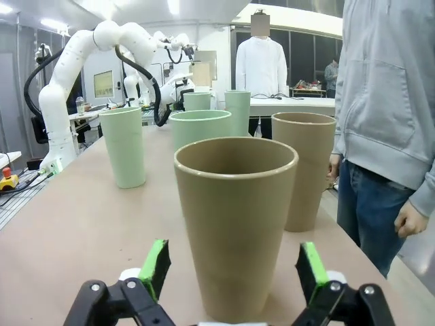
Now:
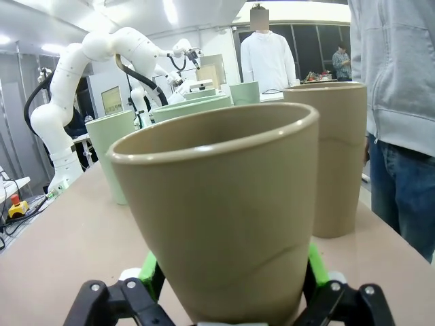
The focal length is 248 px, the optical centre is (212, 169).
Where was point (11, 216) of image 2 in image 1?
[1, 188]
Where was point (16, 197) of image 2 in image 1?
[8, 170]
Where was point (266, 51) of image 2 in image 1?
[261, 56]
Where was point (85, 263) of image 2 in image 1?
[94, 237]
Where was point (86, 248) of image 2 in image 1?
[93, 225]
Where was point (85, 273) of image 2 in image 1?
[96, 245]
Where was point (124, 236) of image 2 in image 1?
[128, 217]
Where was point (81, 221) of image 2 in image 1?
[83, 201]
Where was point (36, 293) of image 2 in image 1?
[48, 261]
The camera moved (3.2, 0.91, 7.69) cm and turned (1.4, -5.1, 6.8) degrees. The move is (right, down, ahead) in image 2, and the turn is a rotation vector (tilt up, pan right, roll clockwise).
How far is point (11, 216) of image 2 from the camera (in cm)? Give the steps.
In image 1: (1, 188)
Lens distortion: too large to triangulate
Depth by eye ≈ 76.9 cm
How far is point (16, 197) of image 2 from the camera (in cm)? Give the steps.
In image 1: (8, 170)
Lens distortion: too large to triangulate
Depth by eye ≈ 78.7 cm
